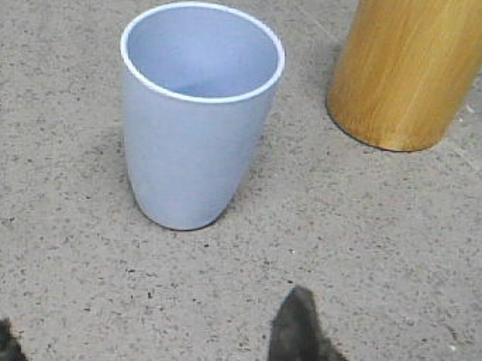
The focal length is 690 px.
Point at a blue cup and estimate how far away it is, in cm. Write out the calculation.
Position in the image: (205, 65)
Edge pixels: (200, 2), (209, 224)
Size in pixels = sqrt((209 - 200)**2 + (224 - 2)**2) = 222 px
Physical size ~ 11.7 cm
Distance = focal length * physical size / size in pixels = 690 * 11.7 / 222 = 36.4 cm
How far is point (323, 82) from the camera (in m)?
0.491
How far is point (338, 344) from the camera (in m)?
0.350
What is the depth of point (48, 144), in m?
0.430
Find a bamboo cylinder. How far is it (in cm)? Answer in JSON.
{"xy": [433, 9], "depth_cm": 37.4}
